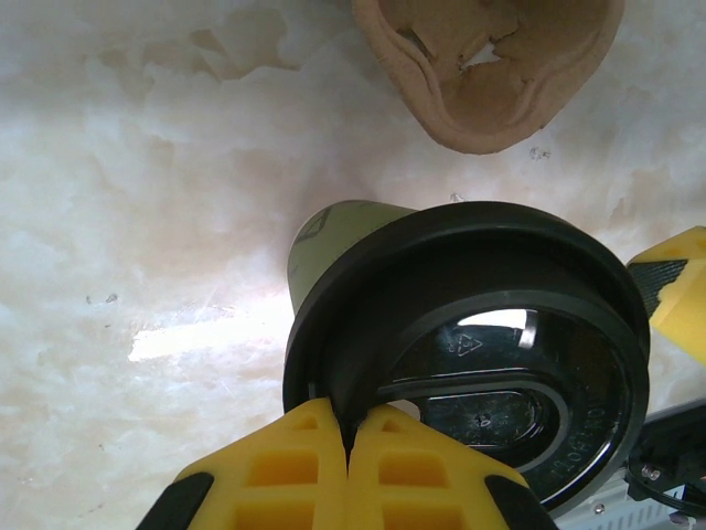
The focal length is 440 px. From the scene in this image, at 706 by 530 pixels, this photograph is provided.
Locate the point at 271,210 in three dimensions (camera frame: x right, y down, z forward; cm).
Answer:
(-3.5, -2.8, 20.8)

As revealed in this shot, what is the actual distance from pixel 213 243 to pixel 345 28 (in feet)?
0.375

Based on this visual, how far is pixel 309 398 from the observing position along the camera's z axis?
0.328ft

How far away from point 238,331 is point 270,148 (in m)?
0.092

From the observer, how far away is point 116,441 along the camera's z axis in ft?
0.725

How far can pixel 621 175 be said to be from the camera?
26.0 cm

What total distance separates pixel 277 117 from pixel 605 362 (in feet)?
0.528

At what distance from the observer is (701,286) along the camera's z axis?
0.134 meters

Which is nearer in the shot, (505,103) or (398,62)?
(398,62)

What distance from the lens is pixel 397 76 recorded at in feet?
0.530

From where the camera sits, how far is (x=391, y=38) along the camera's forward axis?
0.159 metres

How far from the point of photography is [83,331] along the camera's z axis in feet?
0.656

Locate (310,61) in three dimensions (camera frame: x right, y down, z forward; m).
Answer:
(-0.016, -0.092, 0.192)

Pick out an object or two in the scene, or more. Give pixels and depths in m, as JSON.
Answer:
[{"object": "takeout coffee", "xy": [463, 331], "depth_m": 0.087}]

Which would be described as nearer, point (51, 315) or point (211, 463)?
point (211, 463)

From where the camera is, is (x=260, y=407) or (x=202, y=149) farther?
(x=260, y=407)

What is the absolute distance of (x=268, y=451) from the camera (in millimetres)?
72

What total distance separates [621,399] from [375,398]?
0.189 feet
